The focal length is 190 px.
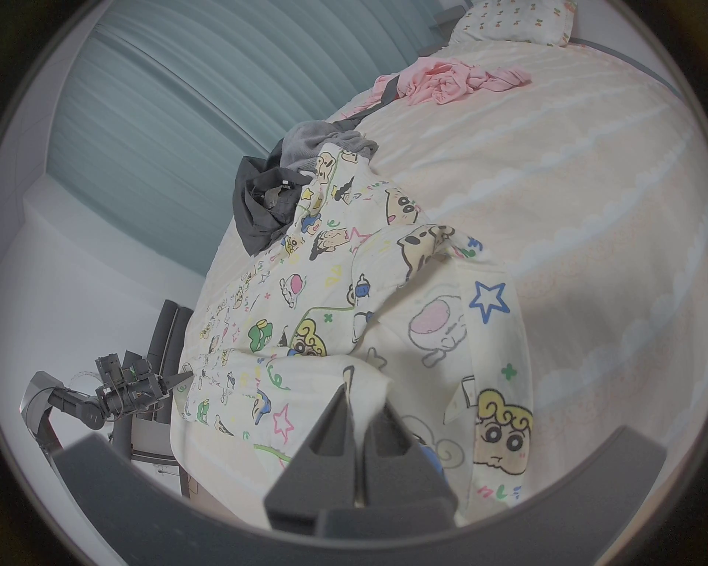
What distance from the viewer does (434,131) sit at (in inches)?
8.36

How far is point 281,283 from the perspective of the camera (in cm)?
24.1

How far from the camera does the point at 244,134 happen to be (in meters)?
1.029

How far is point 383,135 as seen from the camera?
0.302 metres

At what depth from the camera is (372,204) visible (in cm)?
17.3

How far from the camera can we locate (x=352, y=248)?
0.170 m

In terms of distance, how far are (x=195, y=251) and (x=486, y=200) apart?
7.979 ft

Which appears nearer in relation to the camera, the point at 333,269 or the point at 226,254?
the point at 333,269

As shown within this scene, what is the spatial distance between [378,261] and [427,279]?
0.119 ft

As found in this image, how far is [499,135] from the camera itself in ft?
0.475

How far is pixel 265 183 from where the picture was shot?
1.051 feet

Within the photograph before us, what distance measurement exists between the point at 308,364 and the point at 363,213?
13.6 centimetres

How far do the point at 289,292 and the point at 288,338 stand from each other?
0.231 ft

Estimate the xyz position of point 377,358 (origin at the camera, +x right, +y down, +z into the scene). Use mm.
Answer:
(16, 50, 122)

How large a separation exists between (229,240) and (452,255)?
2.889 ft

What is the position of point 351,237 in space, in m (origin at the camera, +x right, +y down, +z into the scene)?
(-0.002, -0.042, 0.173)

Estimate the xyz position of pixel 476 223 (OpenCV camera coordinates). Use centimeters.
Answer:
(9.6, -4.7, 12.9)

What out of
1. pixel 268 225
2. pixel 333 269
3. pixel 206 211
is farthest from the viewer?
pixel 206 211

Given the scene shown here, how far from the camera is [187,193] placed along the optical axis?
4.039ft

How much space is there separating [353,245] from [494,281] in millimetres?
116

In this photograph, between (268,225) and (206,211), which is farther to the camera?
(206,211)

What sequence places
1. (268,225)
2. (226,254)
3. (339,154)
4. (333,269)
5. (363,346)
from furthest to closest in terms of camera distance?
(226,254)
(268,225)
(339,154)
(333,269)
(363,346)
